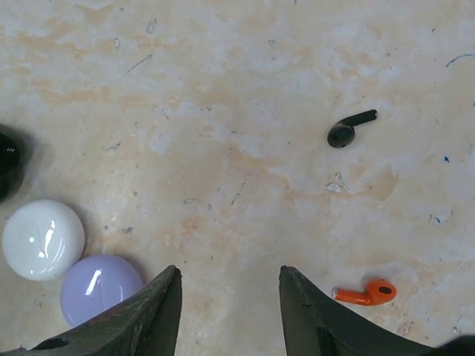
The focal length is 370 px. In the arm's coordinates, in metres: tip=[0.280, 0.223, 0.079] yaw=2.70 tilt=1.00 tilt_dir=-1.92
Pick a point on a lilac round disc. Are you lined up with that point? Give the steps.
Lilac round disc: at (102, 280)
Where the gripper would land if lowered vertically: (250, 271)
Offset right in the picture ~ -0.082 m
Offset up in the picture ~ -0.005 m
Picture right, in the arm's axes = (cos(yaw), sin(yaw)) = (cos(2.70), sin(2.70)) = (-0.904, 0.427)
Picture up, in the arm's axes = (-sin(yaw), cos(yaw)) = (-0.427, -0.904)
Move = offset right * picture right + offset up * picture up = -0.082 * (-0.904, 0.427) + (-0.005) * (-0.427, -0.904) = (0.076, -0.030) m
Goal = tip + move = (0.280, 0.223) + (0.076, -0.030) = (0.356, 0.193) m
Distance to move = sqrt(0.076**2 + (-0.030)**2) = 0.082 m
Lined up (within 0.02 m)? 0.082 >= 0.02, so no
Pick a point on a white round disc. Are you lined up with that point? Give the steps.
White round disc: at (43, 234)
Where the gripper would land if lowered vertically: (250, 271)
Offset right in the picture ~ -0.118 m
Offset up in the picture ~ 0.020 m
Picture right, in the arm's axes = (cos(yaw), sin(yaw)) = (cos(2.70), sin(2.70)) = (-0.904, 0.427)
Picture up, in the arm's axes = (-sin(yaw), cos(yaw)) = (-0.427, -0.904)
Move = offset right * picture right + offset up * picture up = -0.118 * (-0.904, 0.427) + 0.020 * (-0.427, -0.904) = (0.098, -0.068) m
Goal = tip + move = (0.280, 0.223) + (0.098, -0.068) = (0.378, 0.155) m
Distance to move = sqrt(0.098**2 + (-0.068)**2) = 0.119 m
Lined up (within 0.02 m)? 0.119 >= 0.02, so no
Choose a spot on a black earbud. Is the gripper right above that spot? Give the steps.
Black earbud: at (340, 135)
Where the gripper would land if lowered vertically: (250, 271)
Offset right in the picture ~ 0.051 m
Offset up in the picture ~ 0.075 m
Picture right, in the arm's axes = (cos(yaw), sin(yaw)) = (cos(2.70), sin(2.70)) = (-0.904, 0.427)
Picture up, in the arm's axes = (-sin(yaw), cos(yaw)) = (-0.427, -0.904)
Move = offset right * picture right + offset up * picture up = 0.051 * (-0.904, 0.427) + 0.075 * (-0.427, -0.904) = (-0.078, -0.046) m
Goal = tip + move = (0.280, 0.223) + (-0.078, -0.046) = (0.202, 0.177) m
Distance to move = sqrt((-0.078)**2 + (-0.046)**2) = 0.091 m
Lined up (within 0.02 m)? 0.091 >= 0.02, so no
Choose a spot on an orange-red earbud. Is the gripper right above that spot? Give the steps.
Orange-red earbud: at (380, 291)
Where the gripper would land if lowered vertically: (250, 271)
Offset right in the picture ~ 0.071 m
Offset up in the picture ~ -0.010 m
Picture right, in the arm's axes = (cos(yaw), sin(yaw)) = (cos(2.70), sin(2.70)) = (-0.904, 0.427)
Picture up, in the arm's axes = (-sin(yaw), cos(yaw)) = (-0.427, -0.904)
Move = offset right * picture right + offset up * picture up = 0.071 * (-0.904, 0.427) + (-0.010) * (-0.427, -0.904) = (-0.060, 0.039) m
Goal = tip + move = (0.280, 0.223) + (-0.060, 0.039) = (0.220, 0.262) m
Distance to move = sqrt((-0.060)**2 + 0.039**2) = 0.072 m
Lined up (within 0.02 m)? 0.072 >= 0.02, so no
